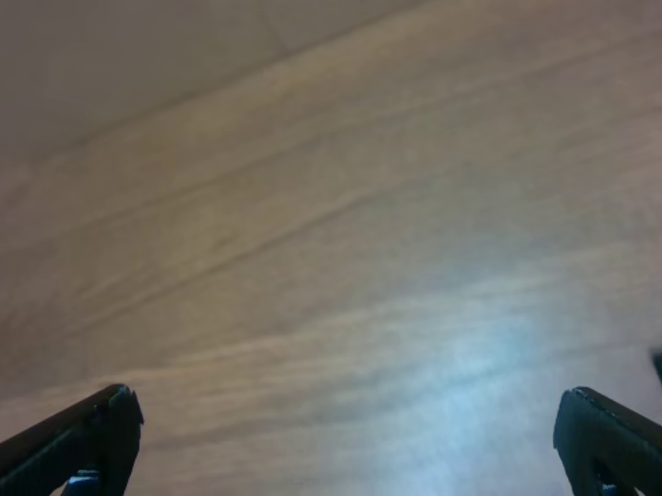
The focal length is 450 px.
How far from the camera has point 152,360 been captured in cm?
45.7

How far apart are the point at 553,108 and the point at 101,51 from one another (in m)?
0.53

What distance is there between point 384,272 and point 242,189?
0.20 meters

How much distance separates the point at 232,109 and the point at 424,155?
0.27m

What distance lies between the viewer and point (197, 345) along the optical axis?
0.45 m

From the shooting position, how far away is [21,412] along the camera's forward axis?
48.5 centimetres

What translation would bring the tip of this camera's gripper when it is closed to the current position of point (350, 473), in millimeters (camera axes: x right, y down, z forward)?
(12, 140, 251)

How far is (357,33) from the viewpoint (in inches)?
22.29

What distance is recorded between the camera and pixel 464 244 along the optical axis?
39.5cm

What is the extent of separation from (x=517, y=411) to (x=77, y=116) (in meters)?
0.66

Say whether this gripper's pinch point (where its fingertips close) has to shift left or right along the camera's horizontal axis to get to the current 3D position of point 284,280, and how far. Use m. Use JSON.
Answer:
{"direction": "left", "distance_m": 0.048}

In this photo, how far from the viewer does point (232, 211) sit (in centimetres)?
50.7

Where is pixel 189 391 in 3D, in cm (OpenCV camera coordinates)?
(-13.3, 13.6, 42.6)

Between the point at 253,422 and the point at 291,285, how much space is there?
0.418 feet

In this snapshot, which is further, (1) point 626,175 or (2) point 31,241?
(2) point 31,241

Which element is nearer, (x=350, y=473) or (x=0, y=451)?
(x=0, y=451)

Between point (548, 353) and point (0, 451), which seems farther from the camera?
point (548, 353)

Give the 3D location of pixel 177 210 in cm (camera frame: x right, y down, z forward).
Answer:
(-18.3, -4.5, 54.0)

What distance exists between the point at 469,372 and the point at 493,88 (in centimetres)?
29.2

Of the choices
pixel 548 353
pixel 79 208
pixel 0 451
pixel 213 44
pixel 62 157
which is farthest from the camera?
pixel 62 157

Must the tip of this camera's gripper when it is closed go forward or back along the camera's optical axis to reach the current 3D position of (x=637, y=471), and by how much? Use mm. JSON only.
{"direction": "back", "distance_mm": 26}

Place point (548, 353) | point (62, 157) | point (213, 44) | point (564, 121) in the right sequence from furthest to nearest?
point (62, 157) > point (213, 44) > point (564, 121) > point (548, 353)

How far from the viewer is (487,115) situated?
0.45 m

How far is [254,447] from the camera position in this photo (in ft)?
1.25

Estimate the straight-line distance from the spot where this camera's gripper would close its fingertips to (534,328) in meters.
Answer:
0.29

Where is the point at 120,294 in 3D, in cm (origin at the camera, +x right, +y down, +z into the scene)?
(-23.6, 5.2, 51.1)

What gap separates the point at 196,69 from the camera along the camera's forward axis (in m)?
0.59
